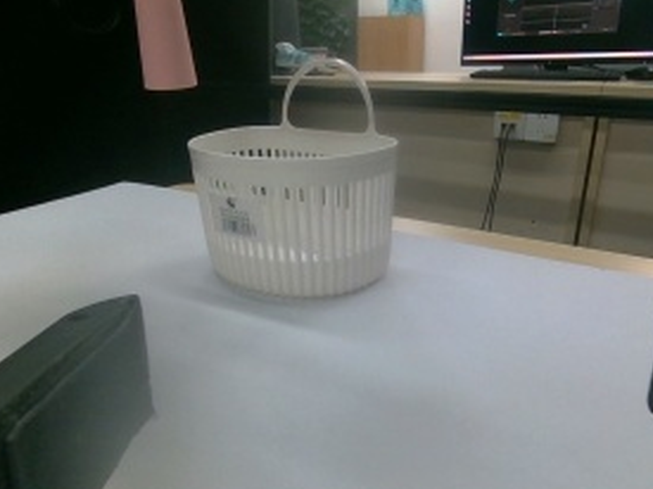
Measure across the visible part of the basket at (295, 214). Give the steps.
Physical size ~ 14.2 cm
Opposite edges: (192, 164), (396, 176)
Size in pixels = sqrt((396 - 192)**2 + (176 - 164)**2) = 204 px
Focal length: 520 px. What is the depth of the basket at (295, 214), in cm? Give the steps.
Depth = focal length * physical size / size in pixels = 520 * 14.2 / 204 = 36.2 cm
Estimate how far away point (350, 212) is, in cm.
34.3
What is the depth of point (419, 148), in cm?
158.6
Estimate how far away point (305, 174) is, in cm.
32.2
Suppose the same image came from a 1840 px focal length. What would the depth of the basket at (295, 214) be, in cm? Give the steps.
Depth = focal length * physical size / size in pixels = 1840 * 14.2 / 204 = 128.1 cm
